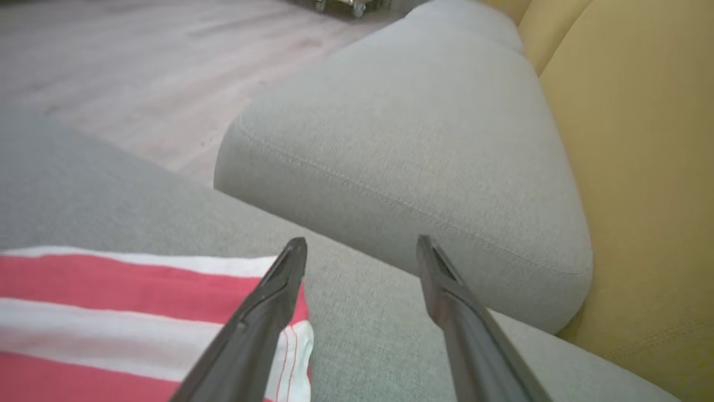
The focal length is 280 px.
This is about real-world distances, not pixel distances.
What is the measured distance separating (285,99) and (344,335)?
35.8 cm

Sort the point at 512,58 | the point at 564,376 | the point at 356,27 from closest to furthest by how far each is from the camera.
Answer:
the point at 564,376 < the point at 512,58 < the point at 356,27

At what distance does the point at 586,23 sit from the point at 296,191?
1067 millimetres

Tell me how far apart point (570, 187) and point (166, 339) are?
1.808 ft

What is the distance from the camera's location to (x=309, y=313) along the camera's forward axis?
185 millimetres

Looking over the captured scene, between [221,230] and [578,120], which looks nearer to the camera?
[221,230]

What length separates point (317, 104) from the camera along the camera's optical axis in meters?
0.406

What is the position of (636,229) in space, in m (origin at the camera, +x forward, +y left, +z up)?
(0.348, -0.367, -0.008)

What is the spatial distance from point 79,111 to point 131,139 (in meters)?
0.231

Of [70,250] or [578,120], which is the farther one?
[578,120]

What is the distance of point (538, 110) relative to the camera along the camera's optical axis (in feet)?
2.064

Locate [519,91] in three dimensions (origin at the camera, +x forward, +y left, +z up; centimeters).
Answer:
(67.5, -40.1, 32.9)

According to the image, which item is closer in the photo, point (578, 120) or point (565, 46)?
point (578, 120)

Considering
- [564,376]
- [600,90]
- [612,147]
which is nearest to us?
[564,376]

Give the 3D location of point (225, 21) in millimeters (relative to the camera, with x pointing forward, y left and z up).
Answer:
(1531, 754, 1151)

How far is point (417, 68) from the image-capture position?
569 millimetres

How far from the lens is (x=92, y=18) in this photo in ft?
4.086

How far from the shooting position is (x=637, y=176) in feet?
1.260

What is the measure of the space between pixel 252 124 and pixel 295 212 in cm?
13.6

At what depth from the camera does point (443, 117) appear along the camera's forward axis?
1.471 ft

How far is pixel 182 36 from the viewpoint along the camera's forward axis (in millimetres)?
1296

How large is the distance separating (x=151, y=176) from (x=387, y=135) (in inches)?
10.99

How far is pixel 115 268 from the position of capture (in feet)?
0.554
